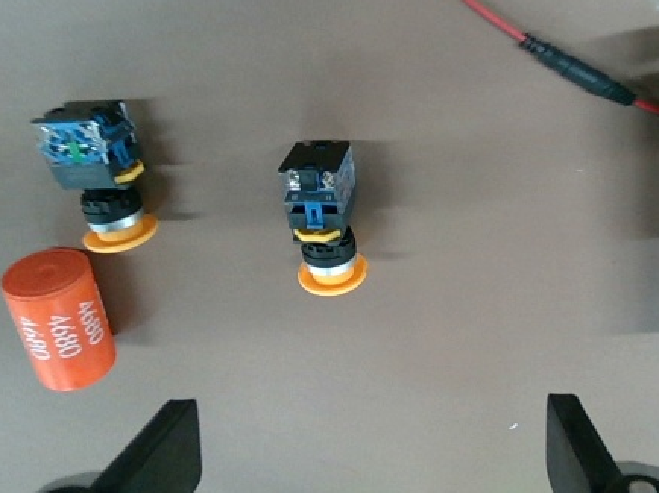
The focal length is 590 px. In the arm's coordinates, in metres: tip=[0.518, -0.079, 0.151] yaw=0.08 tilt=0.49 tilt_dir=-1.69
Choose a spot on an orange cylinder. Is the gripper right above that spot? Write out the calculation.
Orange cylinder: pixel (50, 290)
Going straight down, the gripper lands at: (427, 136)
Offset right in the picture: about -0.216 m
Offset up in the picture: about -0.088 m
Picture right, in the arm's axes = (cos(yaw), sin(yaw)) = (cos(0.08), sin(0.08)) = (0.997, 0.080)
Picture up, in the arm's axes = (-sin(yaw), cos(yaw)) = (-0.080, 0.997)
Move = offset right * picture right + offset up * picture up = -0.216 * (0.997, 0.080) + (-0.088) * (-0.080, 0.997) = (-0.208, -0.105) m
Target = tip + move = (0.518, -0.079) + (-0.208, -0.105) = (0.310, -0.184) m
Length of the move = sqrt((-0.208)^2 + (-0.105)^2) = 0.233 m
Lined up (within 0.02 m)? 0.233 >= 0.02, so no
